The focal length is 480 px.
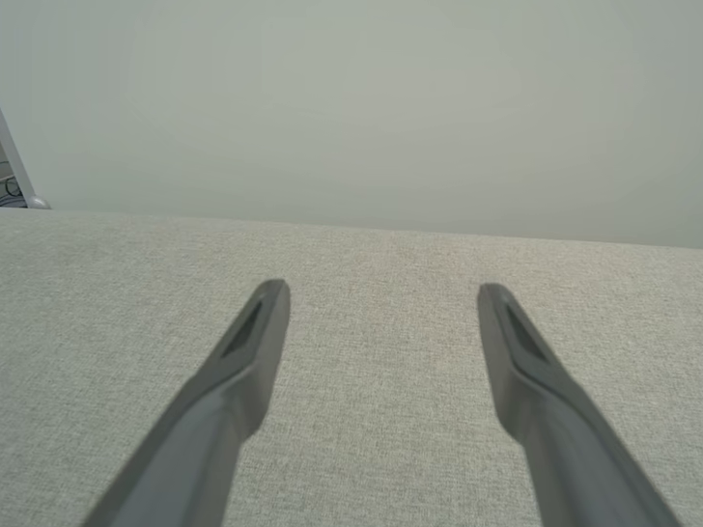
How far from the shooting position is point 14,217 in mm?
517

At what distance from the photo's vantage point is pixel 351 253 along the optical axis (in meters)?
0.423

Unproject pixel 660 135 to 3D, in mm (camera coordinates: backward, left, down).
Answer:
(-563, -381, -157)

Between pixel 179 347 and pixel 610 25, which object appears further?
pixel 610 25

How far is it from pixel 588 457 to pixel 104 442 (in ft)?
0.859

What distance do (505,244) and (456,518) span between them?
0.903 ft

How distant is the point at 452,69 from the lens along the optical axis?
57.2 cm

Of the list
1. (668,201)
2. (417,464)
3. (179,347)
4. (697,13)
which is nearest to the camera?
(417,464)

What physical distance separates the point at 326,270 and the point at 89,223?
27.3cm

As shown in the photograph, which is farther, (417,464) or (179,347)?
(179,347)

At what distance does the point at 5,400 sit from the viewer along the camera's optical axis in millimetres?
283

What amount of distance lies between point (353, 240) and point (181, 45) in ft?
1.296

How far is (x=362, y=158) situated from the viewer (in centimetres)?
65.9

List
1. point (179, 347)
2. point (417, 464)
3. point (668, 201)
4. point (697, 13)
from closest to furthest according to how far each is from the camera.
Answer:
point (417, 464) → point (179, 347) → point (697, 13) → point (668, 201)

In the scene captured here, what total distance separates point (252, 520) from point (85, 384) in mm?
142

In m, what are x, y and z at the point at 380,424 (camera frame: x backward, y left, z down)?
(-0.261, -0.016, 0.088)

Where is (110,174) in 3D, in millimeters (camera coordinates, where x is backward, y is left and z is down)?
(-762, 385, -143)

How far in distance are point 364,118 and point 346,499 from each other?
0.503 meters

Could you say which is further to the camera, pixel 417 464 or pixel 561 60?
pixel 561 60

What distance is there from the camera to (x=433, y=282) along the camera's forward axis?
14.79 inches

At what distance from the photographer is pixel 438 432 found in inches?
10.05

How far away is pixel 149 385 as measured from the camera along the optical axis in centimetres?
28.9

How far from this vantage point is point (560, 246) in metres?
0.435
